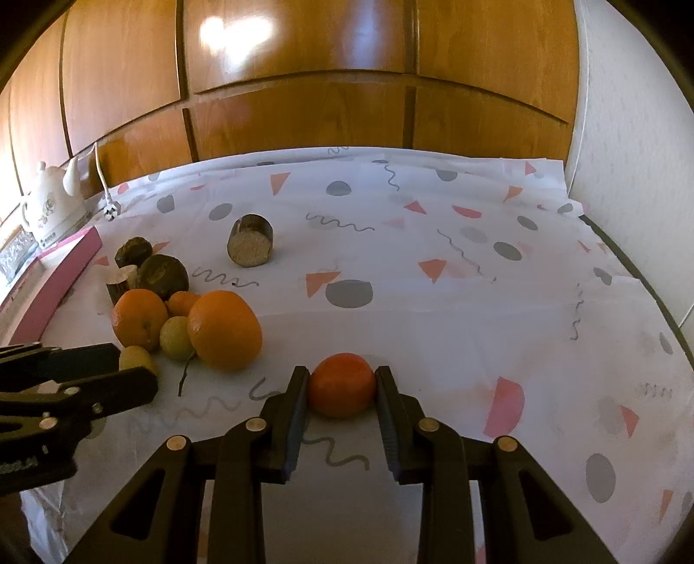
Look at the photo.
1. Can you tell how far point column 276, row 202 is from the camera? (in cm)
~27.9 centimetres
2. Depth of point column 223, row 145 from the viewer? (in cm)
~38.2 centimetres
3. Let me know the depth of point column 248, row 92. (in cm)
~32.2 centimetres
